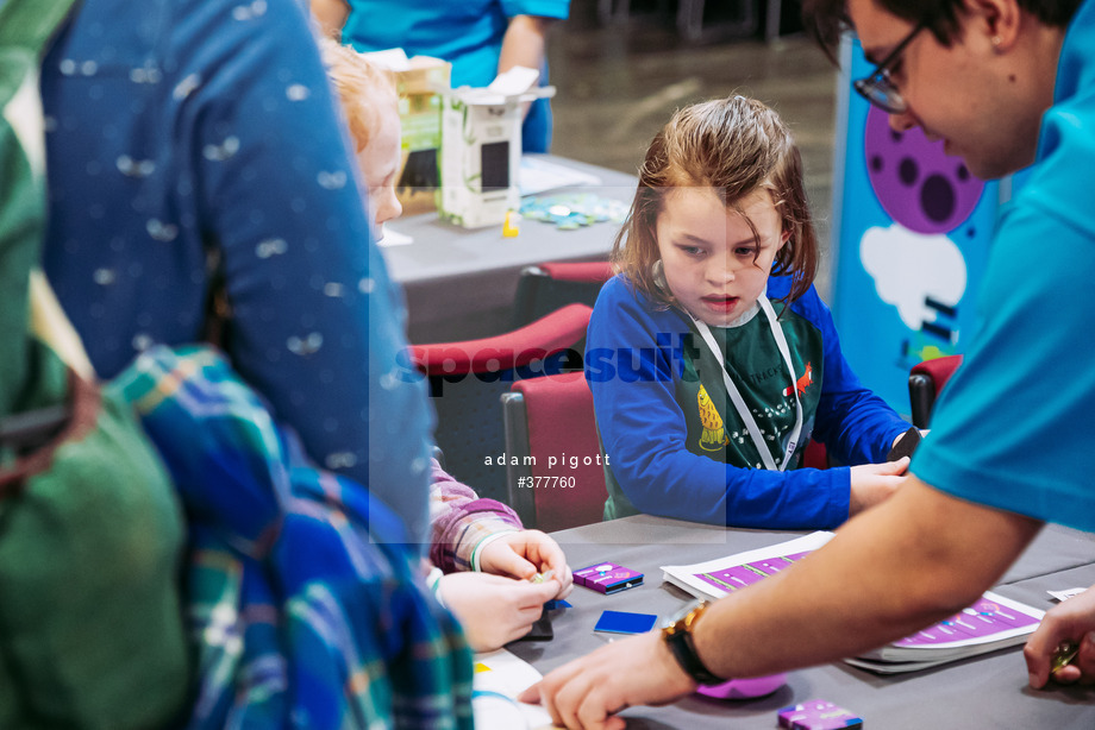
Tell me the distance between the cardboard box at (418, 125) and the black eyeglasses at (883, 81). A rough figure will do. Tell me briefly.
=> approx 1.8 meters
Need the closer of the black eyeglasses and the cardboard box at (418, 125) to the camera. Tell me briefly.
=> It looks like the black eyeglasses is nearer.
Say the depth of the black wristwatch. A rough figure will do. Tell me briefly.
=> I'd say 1.6 meters.
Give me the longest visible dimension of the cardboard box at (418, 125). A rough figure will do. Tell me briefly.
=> It's 0.3 meters long.
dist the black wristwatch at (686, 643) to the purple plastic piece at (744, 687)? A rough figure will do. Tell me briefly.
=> That's roughly 0.1 meters.
